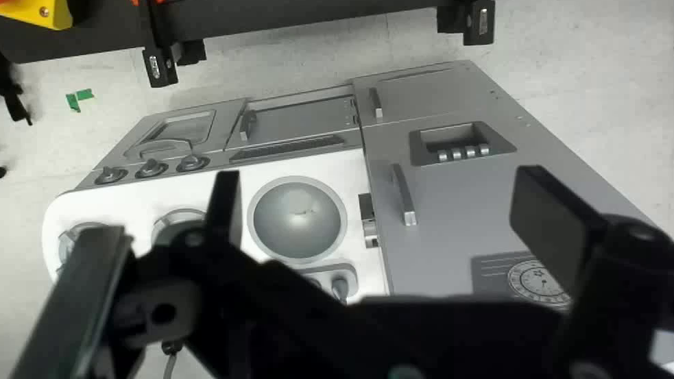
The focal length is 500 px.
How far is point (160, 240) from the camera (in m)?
0.85
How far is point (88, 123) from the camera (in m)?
1.30
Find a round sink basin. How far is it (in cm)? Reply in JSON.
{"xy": [297, 218], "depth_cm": 86.9}
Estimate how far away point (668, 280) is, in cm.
9.6
